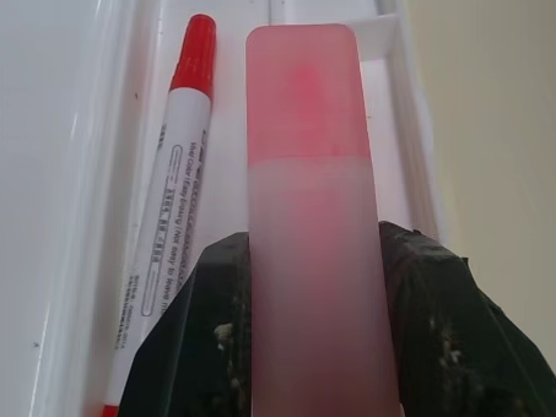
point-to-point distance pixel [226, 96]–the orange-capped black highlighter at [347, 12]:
not in view
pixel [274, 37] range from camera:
118 mm
